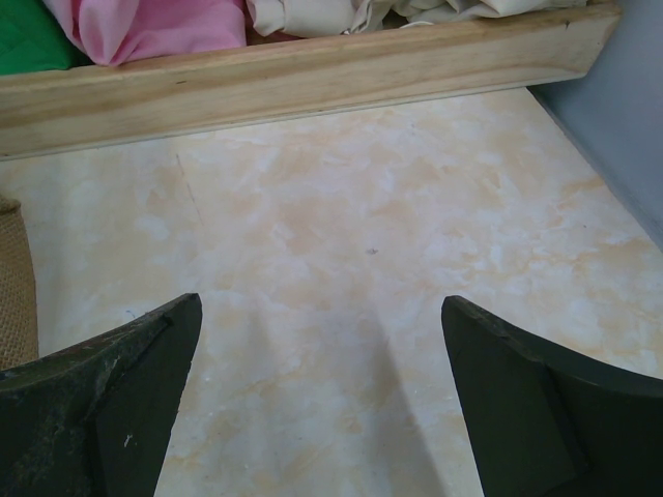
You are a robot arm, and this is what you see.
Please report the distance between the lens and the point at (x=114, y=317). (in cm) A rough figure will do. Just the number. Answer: 22
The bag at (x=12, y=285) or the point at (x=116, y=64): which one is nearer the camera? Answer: bag at (x=12, y=285)
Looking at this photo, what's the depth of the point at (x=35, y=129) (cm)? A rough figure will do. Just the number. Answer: 26
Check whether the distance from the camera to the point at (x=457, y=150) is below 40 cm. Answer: yep
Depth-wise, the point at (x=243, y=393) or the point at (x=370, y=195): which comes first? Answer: point at (x=243, y=393)
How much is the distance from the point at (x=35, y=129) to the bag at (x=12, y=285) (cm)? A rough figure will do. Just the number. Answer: 12
